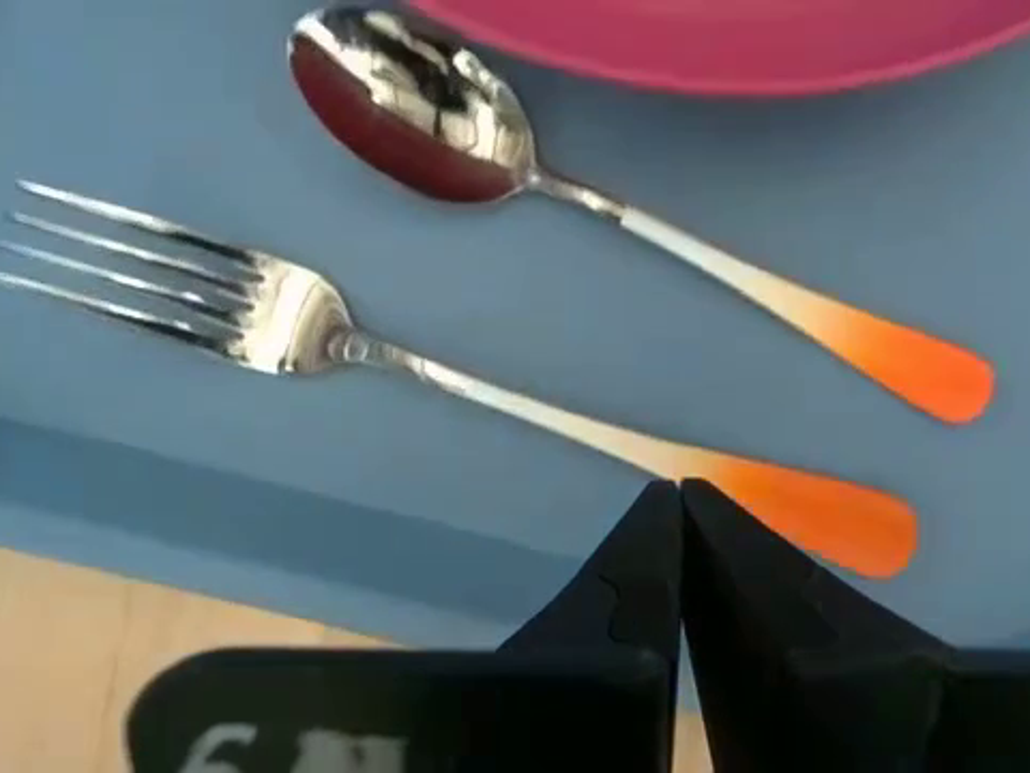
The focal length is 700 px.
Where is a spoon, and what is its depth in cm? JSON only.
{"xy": [406, 95], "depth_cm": 15.2}
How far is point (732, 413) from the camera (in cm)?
17.0
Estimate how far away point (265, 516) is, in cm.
16.0
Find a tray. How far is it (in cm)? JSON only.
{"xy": [1007, 196], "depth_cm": 17.4}
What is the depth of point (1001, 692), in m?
0.035
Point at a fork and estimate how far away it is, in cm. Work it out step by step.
Position in the image: (258, 310)
Endpoints: (166, 279), (917, 536)
Span in pixels = √((917 - 166)² + (536 - 279)²) = 794 px
Physical span ≈ 19.3 cm
Depth = focal length · physical span / span in pixels = 700 · 19.3 / 794 = 17.0 cm
